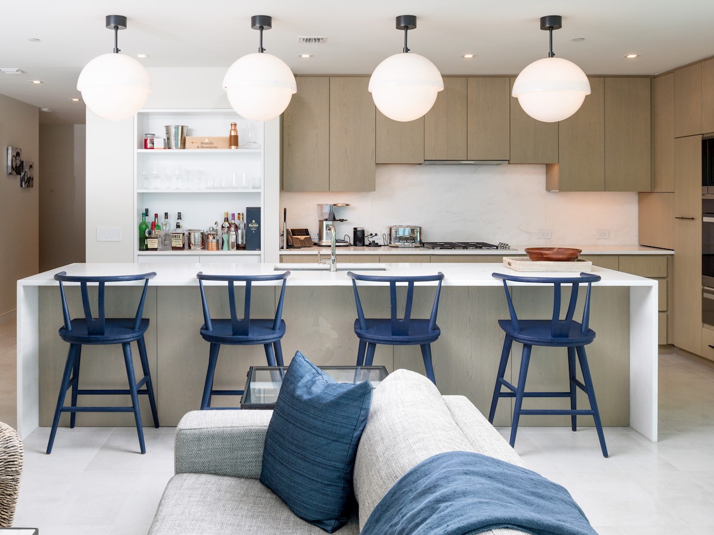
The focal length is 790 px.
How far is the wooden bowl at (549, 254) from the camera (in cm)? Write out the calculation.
Opposite edges: (524, 250), (581, 250)
Actual size ≈ 30.9 cm
Apparent size = 581 − 524 = 57 px
Distance = focal length × actual size ÷ apparent size = 790 × 30.9 ÷ 57 = 428.3 cm
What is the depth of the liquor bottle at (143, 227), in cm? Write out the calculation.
Opposite edges: (144, 209), (144, 250)
Actual size ≈ 33.3 cm
Apparent size = 250 − 209 = 41 px
Distance = focal length × actual size ÷ apparent size = 790 × 33.3 ÷ 41 = 641.6 cm
